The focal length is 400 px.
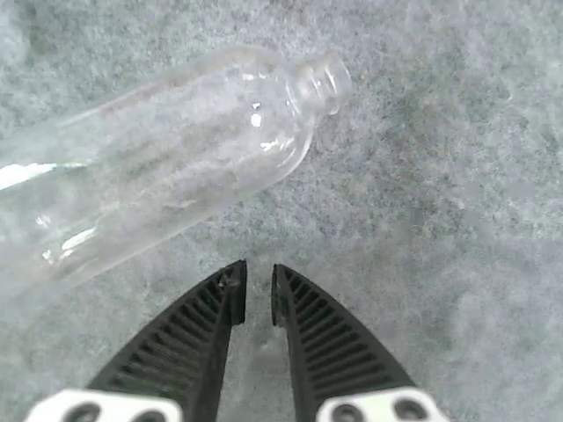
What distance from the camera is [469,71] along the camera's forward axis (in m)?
0.157

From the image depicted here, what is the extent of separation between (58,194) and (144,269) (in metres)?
0.035

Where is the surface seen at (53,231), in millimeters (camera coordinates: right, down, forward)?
(-74, 6, 125)

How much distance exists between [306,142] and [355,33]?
0.151ft

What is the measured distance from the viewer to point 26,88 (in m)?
0.128

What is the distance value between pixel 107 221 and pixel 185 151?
0.110 feet

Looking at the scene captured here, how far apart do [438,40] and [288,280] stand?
11.1cm

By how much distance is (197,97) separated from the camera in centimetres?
13.7

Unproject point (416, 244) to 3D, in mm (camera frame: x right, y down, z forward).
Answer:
(48, 12, 148)

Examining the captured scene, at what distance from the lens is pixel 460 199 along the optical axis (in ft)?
0.500

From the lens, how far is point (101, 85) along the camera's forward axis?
133 millimetres

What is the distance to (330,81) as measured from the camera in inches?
5.71

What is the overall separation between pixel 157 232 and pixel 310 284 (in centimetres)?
5.4

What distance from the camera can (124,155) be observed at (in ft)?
0.428

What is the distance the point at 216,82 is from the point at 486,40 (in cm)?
10.8

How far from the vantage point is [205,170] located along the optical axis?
134 mm

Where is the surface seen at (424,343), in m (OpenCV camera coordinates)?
(0.050, 0.048, 0.146)

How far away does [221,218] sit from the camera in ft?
0.448
